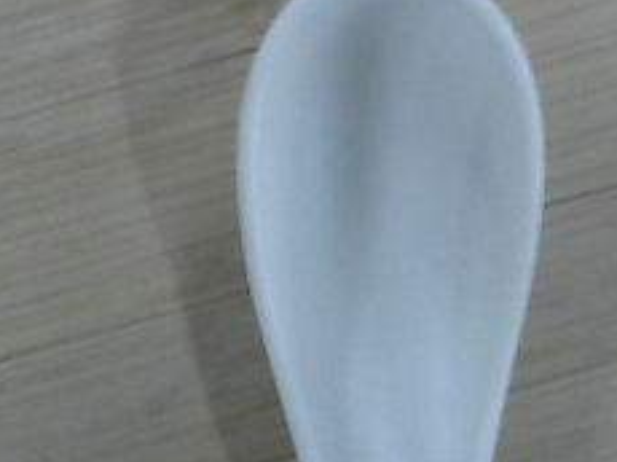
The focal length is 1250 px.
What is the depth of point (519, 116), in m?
0.165
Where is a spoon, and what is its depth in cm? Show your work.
Pixel: (390, 124)
Edge pixels: (261, 329), (519, 329)
Apparent size = 519 - 261 = 258 px
Real size ≈ 3.3 cm
Distance from the camera = focal length * real size / apparent size = 1250 * 3.3 / 258 = 16.0 cm
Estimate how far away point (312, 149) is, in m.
0.161
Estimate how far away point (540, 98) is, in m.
0.169
